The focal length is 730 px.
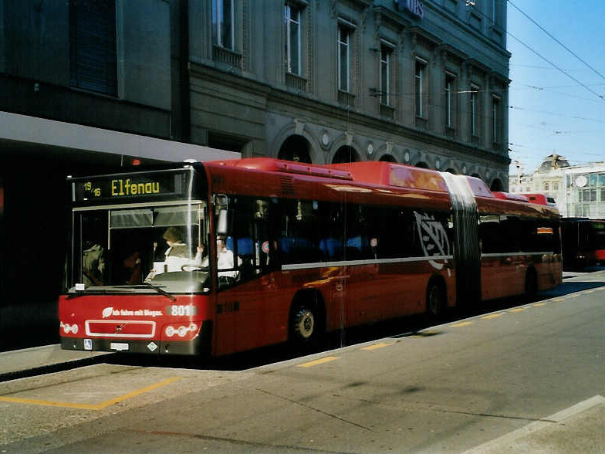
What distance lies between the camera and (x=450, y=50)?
110ft

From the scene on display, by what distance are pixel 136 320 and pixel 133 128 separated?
820 centimetres

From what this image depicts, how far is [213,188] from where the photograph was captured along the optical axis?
9705 mm

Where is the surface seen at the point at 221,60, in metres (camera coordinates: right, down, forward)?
(-2.21, -4.56, 20.09)

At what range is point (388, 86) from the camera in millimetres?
29018

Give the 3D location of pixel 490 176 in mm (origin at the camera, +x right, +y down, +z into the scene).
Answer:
(10206, -2746, 39645)

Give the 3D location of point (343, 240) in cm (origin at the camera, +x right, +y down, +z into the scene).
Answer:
(72, 24, 1274)

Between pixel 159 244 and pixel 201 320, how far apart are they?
116 cm

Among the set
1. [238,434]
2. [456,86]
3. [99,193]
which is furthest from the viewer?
[456,86]

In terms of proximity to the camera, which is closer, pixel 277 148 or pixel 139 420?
pixel 139 420

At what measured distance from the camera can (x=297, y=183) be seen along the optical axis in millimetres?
11627

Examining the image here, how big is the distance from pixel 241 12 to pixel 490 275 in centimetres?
994

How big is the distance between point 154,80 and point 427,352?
32.5 feet

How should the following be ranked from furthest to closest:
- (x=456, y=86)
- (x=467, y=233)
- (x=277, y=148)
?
1. (x=456, y=86)
2. (x=277, y=148)
3. (x=467, y=233)

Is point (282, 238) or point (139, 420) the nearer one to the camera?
point (139, 420)

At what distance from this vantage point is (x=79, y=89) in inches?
616

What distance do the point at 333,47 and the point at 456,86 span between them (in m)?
12.0

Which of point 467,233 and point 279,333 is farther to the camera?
point 467,233

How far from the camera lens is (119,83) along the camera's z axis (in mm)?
16715

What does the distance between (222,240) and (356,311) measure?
4.04 metres

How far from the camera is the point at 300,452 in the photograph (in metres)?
5.87

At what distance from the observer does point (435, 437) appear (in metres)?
6.26

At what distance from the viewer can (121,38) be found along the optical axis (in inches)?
659
